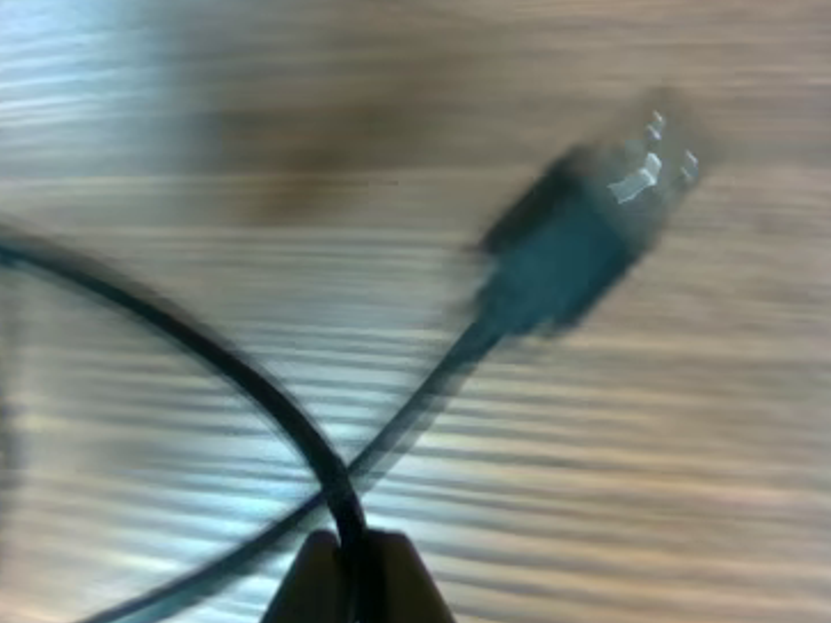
**Please tell me the depth of the plug as seen from the camera.**
roughly 147 mm

**I'd like to know the width of the plug.**
roughly 25 mm

**From the image, estimate how long the plug really is.**
roughly 56 mm

